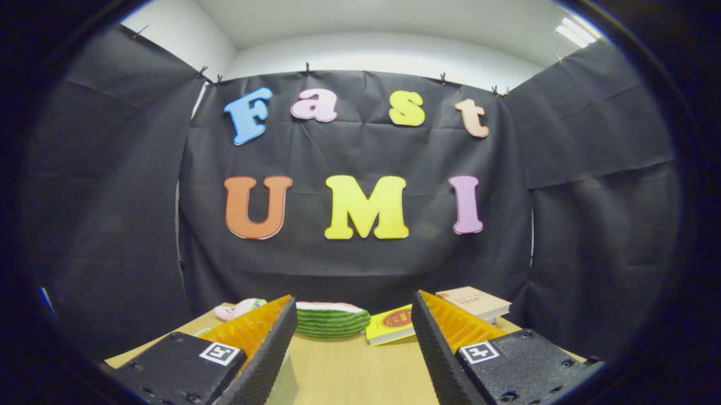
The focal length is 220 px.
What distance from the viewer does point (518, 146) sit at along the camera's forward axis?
931 millimetres

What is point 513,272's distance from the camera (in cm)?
86.8

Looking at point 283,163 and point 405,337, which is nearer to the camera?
point 405,337

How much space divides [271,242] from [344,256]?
307 mm

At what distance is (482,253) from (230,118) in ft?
4.796

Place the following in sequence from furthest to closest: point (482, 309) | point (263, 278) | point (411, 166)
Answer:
point (411, 166), point (263, 278), point (482, 309)

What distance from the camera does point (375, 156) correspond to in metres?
0.938

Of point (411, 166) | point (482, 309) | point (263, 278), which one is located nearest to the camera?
point (482, 309)

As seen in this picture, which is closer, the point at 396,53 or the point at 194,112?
the point at 194,112

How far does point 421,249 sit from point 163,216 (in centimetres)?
115.2

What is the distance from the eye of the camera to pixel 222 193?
0.864 meters

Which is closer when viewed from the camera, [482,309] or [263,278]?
[482,309]

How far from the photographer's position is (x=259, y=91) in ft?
3.100

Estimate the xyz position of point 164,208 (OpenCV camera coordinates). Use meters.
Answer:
(-0.868, 0.023, 0.692)

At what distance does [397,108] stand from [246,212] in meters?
0.882

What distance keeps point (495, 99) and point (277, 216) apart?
4.519ft

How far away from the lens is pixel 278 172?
0.894 m

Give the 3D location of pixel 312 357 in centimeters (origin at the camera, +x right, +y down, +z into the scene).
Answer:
(-12.7, 49.4, 45.4)

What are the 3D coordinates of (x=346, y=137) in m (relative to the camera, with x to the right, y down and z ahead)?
(-0.060, -0.330, 0.937)

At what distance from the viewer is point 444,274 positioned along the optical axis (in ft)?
2.877

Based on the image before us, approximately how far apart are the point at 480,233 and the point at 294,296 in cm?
88.0

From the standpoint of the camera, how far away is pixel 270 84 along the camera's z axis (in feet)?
3.143

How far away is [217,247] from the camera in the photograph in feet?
2.642
